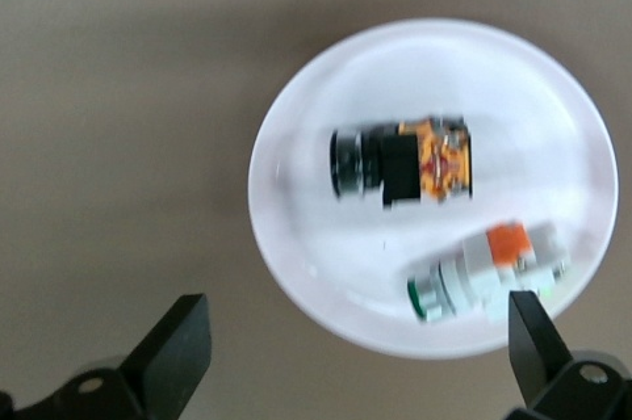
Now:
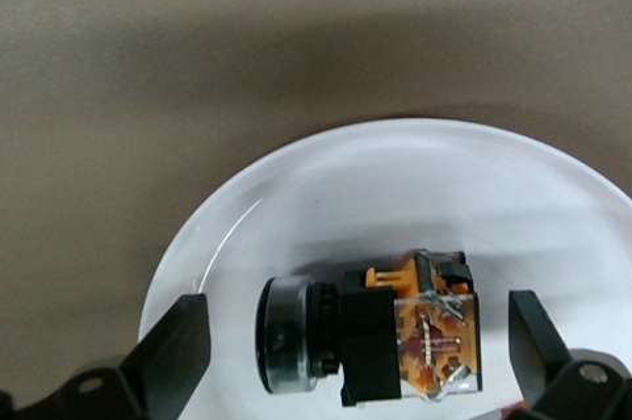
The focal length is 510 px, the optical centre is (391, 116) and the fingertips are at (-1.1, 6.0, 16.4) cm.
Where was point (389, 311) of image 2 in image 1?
[414, 146]
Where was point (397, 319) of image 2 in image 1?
[419, 150]
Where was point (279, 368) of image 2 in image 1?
[345, 180]
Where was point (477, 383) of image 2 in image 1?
[469, 191]
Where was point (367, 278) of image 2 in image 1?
[399, 129]
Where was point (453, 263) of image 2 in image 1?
[456, 122]
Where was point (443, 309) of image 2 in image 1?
[448, 142]
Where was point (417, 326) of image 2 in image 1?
[431, 154]
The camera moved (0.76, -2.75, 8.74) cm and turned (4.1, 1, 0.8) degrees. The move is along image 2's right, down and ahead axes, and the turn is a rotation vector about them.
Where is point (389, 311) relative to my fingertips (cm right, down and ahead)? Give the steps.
Match in image 1: (414, 146)
Lens distortion: small
Corrected for the turn = (414, 146) rotated by (-4.1, -1, -0.8) degrees = (406, 183)
Shift in y = 183 − 311 = -128 px
Pixels from centre = 183 − 116 = 67 px
Depth = (focal length × move down − pixels from centre × move ahead) / shift = (510 × (-2.75) − 67 × 8.74) / (-128) = (-1402.5 − 585.58) / (-128) = -1988.08 / (-128) = 15.5 cm
Right of the camera = (x − centre x) × depth / focal length = (389 − 391) × 15.5 / 510 = -0.1 cm
Down from the camera = (y − centre y) × depth / focal length = (311 − 116) × 15.5 / 510 = 5.9 cm
Offset = (right, down, depth) − fingertips = (-0.1, 5.9, 15.5) − (-1.1, 6.0, 16.4) = (1.0, -0.1, -0.9) cm
Between the fingers? yes
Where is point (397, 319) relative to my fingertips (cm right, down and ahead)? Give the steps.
Match in image 1: (419, 150)
Lens distortion: small
Corrected for the turn = (419, 150) rotated by (-4.1, -1, -0.8) degrees = (411, 187)
Shift in y = 187 − 319 = -132 px
Pixels from centre = 187 − 116 = 71 px
Depth = (focal length × move down − pixels from centre × move ahead) / shift = (510 × (-2.75) − 71 × 8.74) / (-132) = (-1402.5 − 620.54) / (-132) = -2023.04 / (-132) = 15.3 cm
Right of the camera = (x − centre x) × depth / focal length = (397 − 391) × 15.3 / 510 = 0.2 cm
Down from the camera = (y − centre y) × depth / focal length = (319 − 116) × 15.3 / 510 = 6.1 cm
Offset = (right, down, depth) − fingertips = (0.2, 6.1, 15.3) − (-1.1, 6.0, 16.4) = (1.3, 0.1, -1.1) cm
Between the fingers? yes
